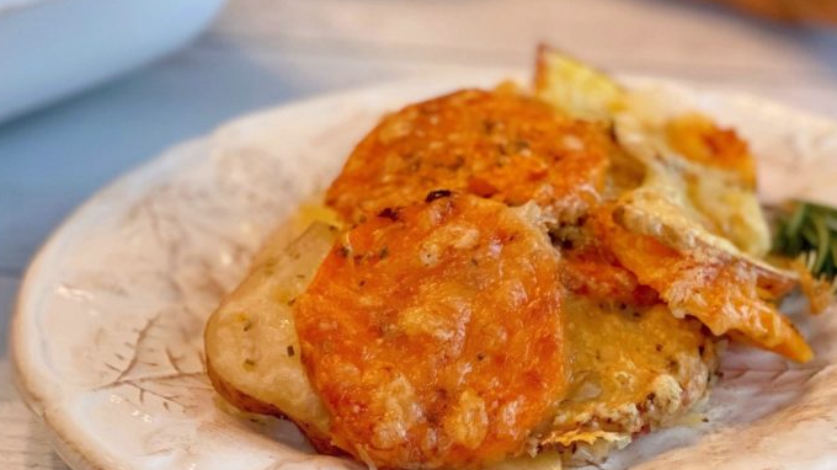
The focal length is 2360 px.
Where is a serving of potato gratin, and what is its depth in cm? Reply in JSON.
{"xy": [507, 282], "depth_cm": 51.8}
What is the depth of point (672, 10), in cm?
73.5
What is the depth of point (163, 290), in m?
0.555
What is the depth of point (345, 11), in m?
0.734
